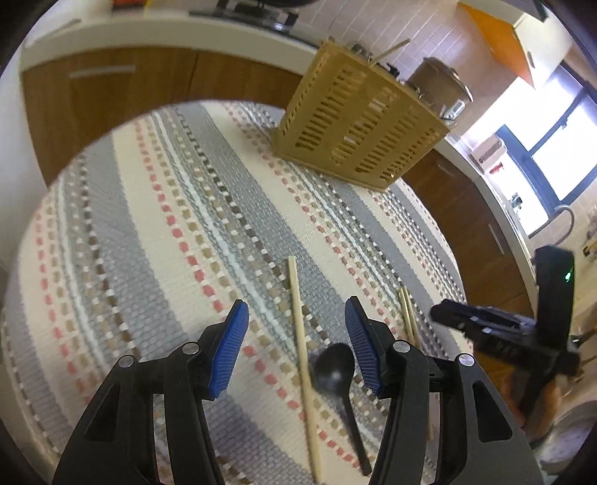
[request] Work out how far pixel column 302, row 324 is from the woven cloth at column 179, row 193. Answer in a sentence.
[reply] The real-world distance between pixel column 302, row 324 and the woven cloth at column 179, row 193 is approximately 15.1 cm.
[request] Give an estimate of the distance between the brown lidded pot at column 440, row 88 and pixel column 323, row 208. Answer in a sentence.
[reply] The real-world distance between the brown lidded pot at column 440, row 88 and pixel column 323, row 208 is approximately 86.8 cm.
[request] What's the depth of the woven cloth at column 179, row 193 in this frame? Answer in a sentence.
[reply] Seen from the camera, the woven cloth at column 179, row 193 lies at a depth of 17.7 cm.
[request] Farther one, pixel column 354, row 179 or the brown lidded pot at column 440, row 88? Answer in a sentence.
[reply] When pixel column 354, row 179 and the brown lidded pot at column 440, row 88 are compared by camera distance, the farther is the brown lidded pot at column 440, row 88.
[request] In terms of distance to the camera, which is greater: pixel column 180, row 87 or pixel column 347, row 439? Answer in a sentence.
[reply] Of pixel column 180, row 87 and pixel column 347, row 439, the one sitting further away is pixel column 180, row 87.
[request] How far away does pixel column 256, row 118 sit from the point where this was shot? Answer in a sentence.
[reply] Pixel column 256, row 118 appears at a camera distance of 27.7 cm.
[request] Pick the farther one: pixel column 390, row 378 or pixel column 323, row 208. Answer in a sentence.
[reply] For pixel column 390, row 378 versus pixel column 323, row 208, the deeper object is pixel column 323, row 208.
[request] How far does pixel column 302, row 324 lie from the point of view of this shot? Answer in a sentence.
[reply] Pixel column 302, row 324 sits 17.0 cm from the camera.
